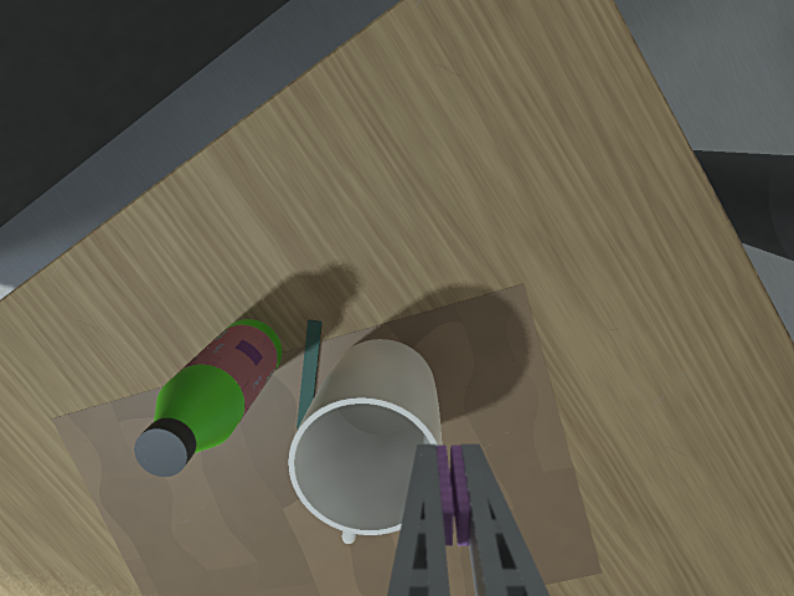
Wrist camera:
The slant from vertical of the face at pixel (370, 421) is 90°.
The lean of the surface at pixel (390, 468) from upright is 3°.
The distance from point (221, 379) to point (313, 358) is 11.2 centimetres.
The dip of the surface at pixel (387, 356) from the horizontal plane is 87°.
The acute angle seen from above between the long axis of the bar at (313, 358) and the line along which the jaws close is 81°.
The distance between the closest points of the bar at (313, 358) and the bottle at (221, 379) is 1.9 centimetres.
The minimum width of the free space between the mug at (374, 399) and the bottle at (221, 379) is 3.8 centimetres.
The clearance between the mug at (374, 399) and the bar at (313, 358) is 1.2 centimetres.
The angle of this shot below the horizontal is 74°.
